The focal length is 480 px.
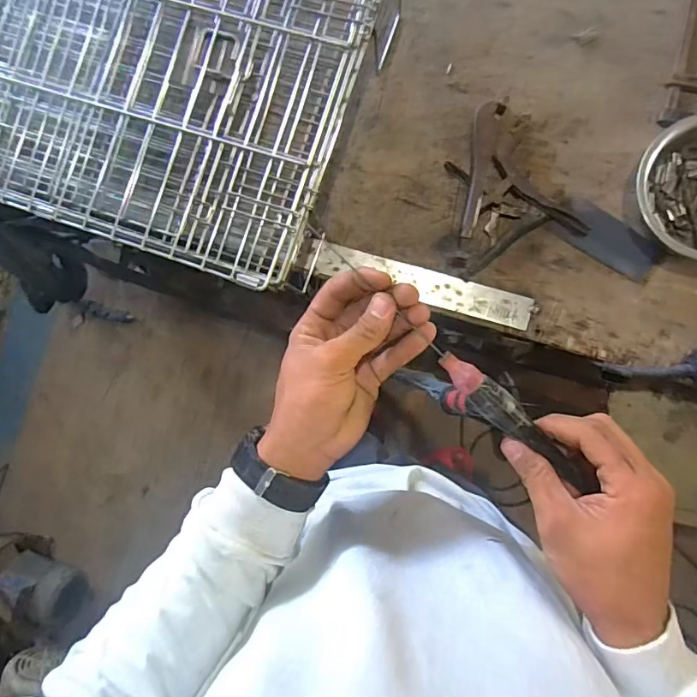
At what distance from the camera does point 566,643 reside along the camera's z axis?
10.52 inches

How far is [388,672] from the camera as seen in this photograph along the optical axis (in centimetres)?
22.7

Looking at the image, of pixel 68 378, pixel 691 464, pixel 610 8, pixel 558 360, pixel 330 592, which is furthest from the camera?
pixel 68 378

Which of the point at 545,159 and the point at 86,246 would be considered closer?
the point at 545,159

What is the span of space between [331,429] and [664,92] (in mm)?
642

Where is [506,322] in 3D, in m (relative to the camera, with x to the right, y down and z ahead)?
(0.215, -0.038, 0.652)

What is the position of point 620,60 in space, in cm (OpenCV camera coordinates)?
(37.4, -39.7, 63.7)

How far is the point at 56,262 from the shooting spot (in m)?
1.258

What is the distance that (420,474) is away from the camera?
456 millimetres

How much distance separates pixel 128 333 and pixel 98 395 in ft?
0.705

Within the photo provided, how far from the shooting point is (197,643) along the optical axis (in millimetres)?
315

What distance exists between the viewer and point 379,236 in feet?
2.186

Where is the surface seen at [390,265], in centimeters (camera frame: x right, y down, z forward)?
(5.9, -11.9, 66.8)

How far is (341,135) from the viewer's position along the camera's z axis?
2.126 ft

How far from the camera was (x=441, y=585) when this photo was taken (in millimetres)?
296

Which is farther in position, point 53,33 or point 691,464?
point 691,464

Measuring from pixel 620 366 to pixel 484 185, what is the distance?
29.7 cm

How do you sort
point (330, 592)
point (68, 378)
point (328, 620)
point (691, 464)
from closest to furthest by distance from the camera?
1. point (328, 620)
2. point (330, 592)
3. point (691, 464)
4. point (68, 378)

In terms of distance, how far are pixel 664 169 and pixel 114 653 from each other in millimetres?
769

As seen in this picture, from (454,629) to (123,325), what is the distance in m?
1.428

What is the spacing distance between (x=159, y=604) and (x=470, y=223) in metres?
0.552

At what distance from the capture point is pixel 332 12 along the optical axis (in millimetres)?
563

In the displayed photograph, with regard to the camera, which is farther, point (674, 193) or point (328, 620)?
point (674, 193)
